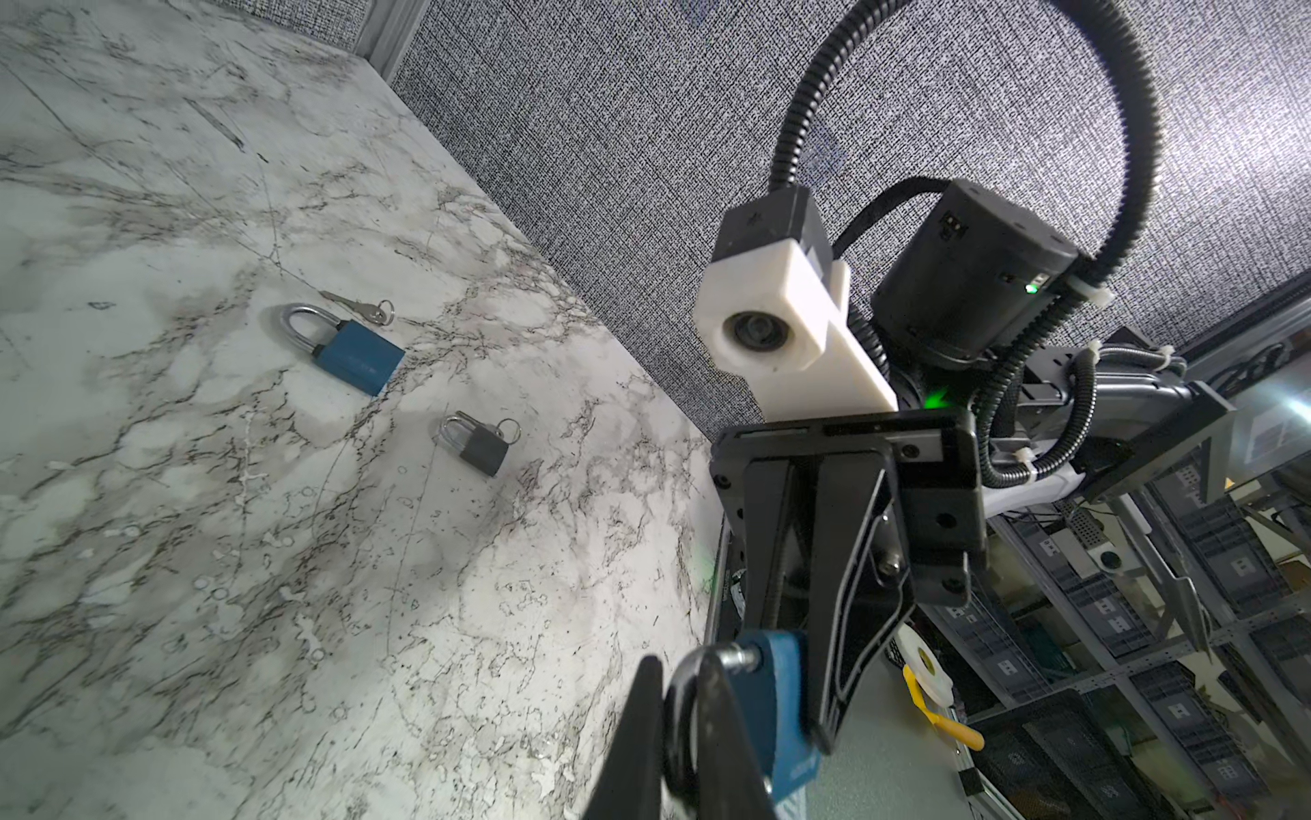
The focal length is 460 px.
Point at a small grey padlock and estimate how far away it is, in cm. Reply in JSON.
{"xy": [476, 446], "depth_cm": 34.3}
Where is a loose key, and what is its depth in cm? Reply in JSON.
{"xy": [356, 306], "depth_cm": 34.5}
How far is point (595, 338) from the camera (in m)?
0.611
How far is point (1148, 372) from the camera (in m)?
0.349
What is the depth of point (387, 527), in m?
0.269
